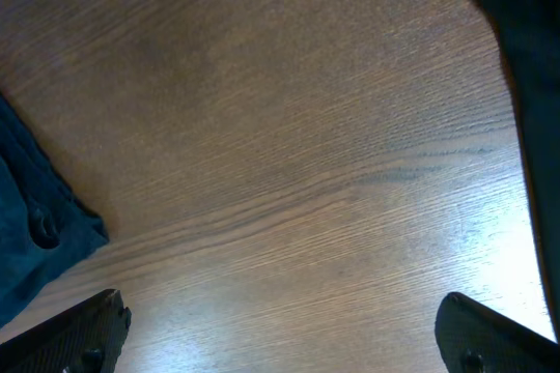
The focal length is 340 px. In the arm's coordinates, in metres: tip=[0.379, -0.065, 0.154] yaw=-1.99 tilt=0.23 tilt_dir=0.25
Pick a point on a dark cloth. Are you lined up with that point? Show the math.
Dark cloth: pixel (555, 32)
Spot straight below the gripper: (314, 178)
Gap right in the picture ≈ 0.140 m
Gap up in the picture ≈ 0.096 m
Picture right, in the arm's axes = (cos(yaw), sin(yaw)) = (cos(-1.99), sin(-1.99)) = (-0.407, -0.913)
Picture up, in the arm's axes = (-sin(yaw), cos(yaw)) = (0.913, -0.407)
Move = gap right × picture right + gap up × picture up = 0.140 × (-0.407, -0.913) + 0.096 × (0.913, -0.407) = (0.031, -0.167) m
Goal = tip + move = (0.379, -0.065) + (0.031, -0.167) = (0.410, -0.232) m
Length of the move = √(0.031² + (-0.167)²) = 0.170 m
Lined up (within 0.02 m)? 0.170 ≥ 0.02, so no
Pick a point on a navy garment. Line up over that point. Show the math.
Navy garment: pixel (27, 231)
Spot straight below the gripper: (314, 178)
Gap right in the picture ≈ -0.247 m
Gap up in the picture ≈ -0.053 m
Picture right, in the arm's axes = (cos(yaw), sin(yaw)) = (cos(-1.99), sin(-1.99)) = (-0.407, -0.913)
Picture up, in the arm's axes = (-sin(yaw), cos(yaw)) = (0.913, -0.407)
Move = gap right × picture right + gap up × picture up = -0.247 × (-0.407, -0.913) + (-0.053) × (0.913, -0.407) = (0.052, 0.247) m
Goal = tip + move = (0.379, -0.065) + (0.052, 0.247) = (0.431, 0.182) m
Length of the move = √(0.052² + 0.247²) = 0.252 m
Already lined up (within 0.02 m)? 0.252 ≥ 0.02, so no
